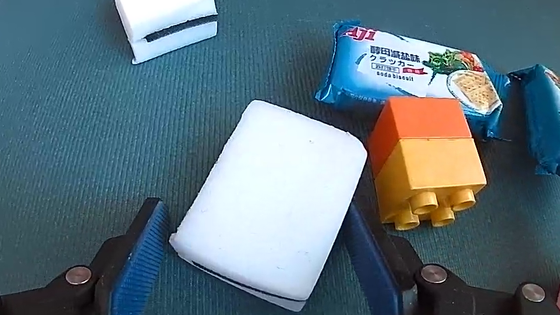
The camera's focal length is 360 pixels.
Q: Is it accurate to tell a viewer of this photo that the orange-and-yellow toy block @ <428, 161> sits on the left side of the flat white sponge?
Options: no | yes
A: no
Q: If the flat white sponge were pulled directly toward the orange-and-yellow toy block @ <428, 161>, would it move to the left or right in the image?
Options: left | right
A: right
